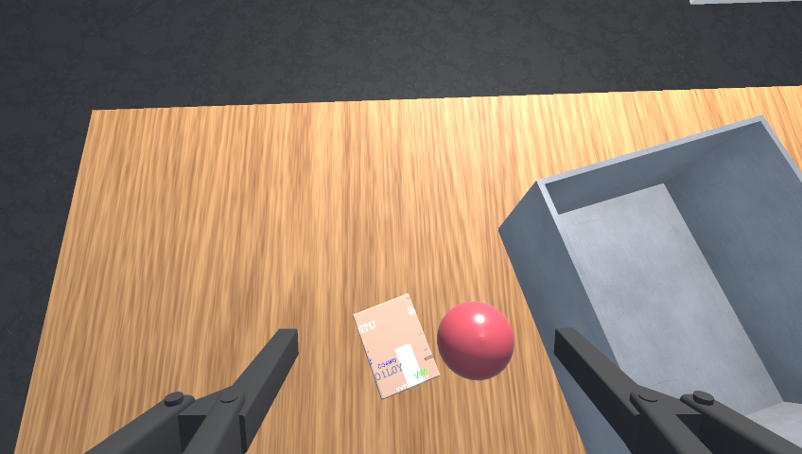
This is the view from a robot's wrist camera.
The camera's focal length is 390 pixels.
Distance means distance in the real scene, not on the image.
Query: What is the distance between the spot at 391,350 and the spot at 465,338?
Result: 6.0cm
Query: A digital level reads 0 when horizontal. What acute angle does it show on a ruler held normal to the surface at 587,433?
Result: 0 deg
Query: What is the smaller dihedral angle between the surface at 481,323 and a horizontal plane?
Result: 21 deg
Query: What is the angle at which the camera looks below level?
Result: 73 deg
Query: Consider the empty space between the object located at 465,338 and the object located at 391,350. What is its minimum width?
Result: 0.5cm
